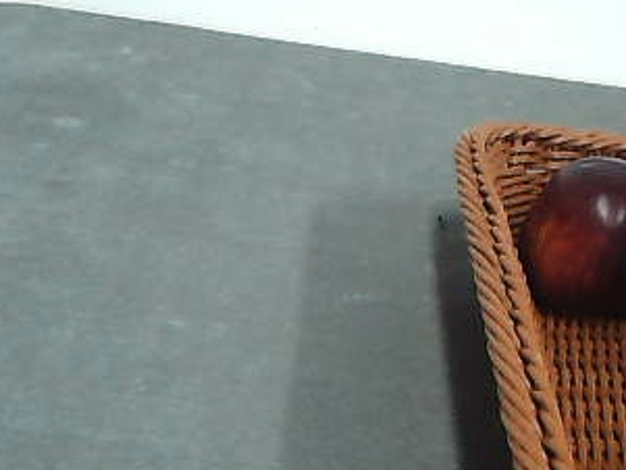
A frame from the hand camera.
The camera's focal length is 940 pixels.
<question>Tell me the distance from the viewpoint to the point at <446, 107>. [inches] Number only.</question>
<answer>25.5</answer>
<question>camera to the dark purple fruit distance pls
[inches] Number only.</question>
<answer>14.5</answer>
